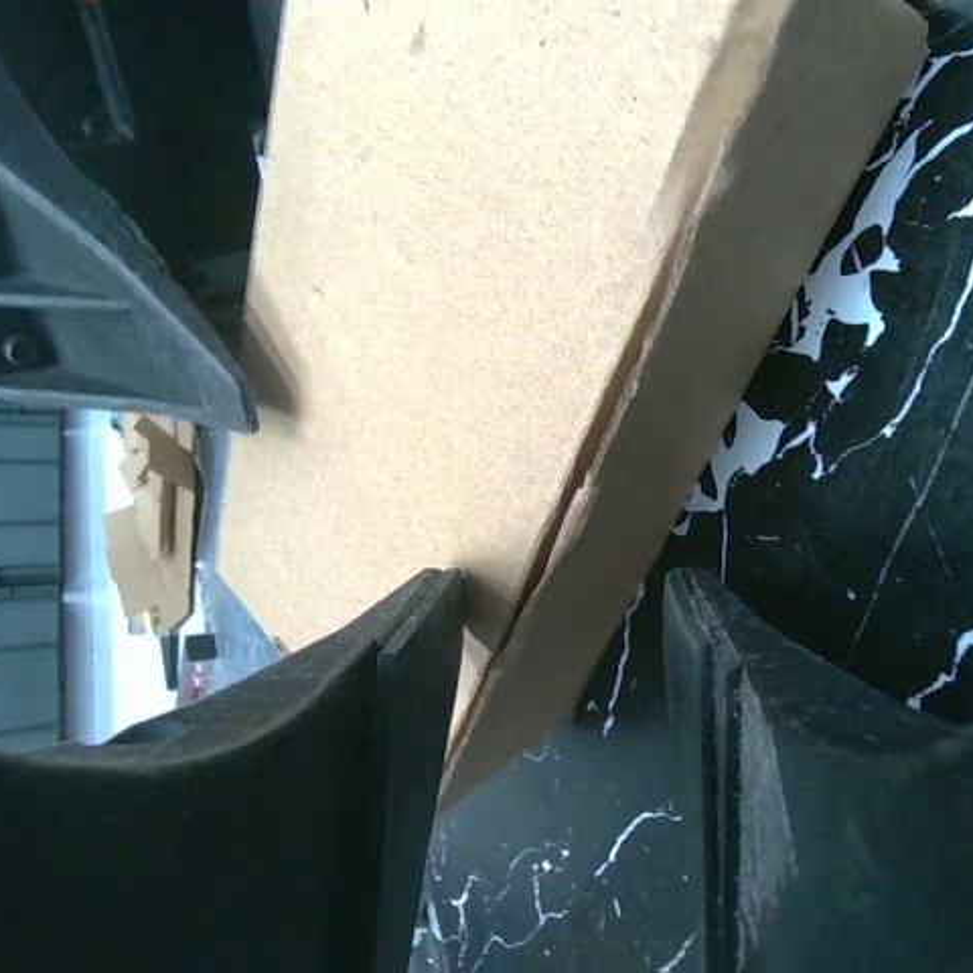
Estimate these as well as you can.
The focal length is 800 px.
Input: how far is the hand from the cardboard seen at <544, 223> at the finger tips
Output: Around 6.4 cm
